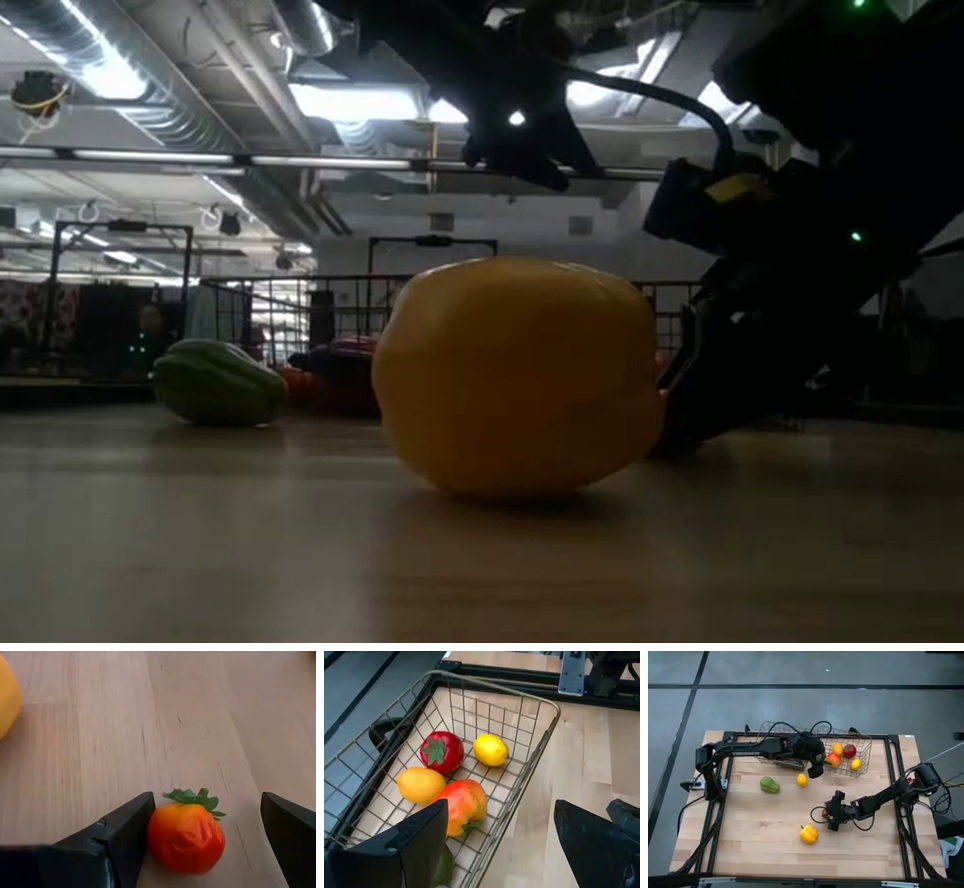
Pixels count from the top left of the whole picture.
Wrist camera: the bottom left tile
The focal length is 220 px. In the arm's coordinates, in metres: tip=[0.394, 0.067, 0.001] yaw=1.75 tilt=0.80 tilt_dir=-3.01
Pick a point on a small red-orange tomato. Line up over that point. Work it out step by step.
Small red-orange tomato: at (186, 837)
Spot straight below the gripper: (206, 805)
Error right in the picture ≈ -0.010 m
Error up in the picture ≈ -0.018 m
Picture right, in the arm's axes = (cos(yaw), sin(yaw)) = (cos(1.75), sin(1.75)) = (-0.178, 0.984)
Picture up, in the arm's axes = (-sin(yaw), cos(yaw)) = (-0.984, -0.178)
Move = error right × picture right + error up × picture up = -0.010 × (-0.178, 0.984) + (-0.018) × (-0.984, -0.178) = (0.019, -0.007) m
New position = tip + move = (0.394, 0.067) + (0.019, -0.007) = (0.413, 0.060) m
Length of the move = √(0.019² + (-0.007)²) = 0.02025 m
Already lined up (within 0.02 m)? 0.02025 ≥ 0.02, so no
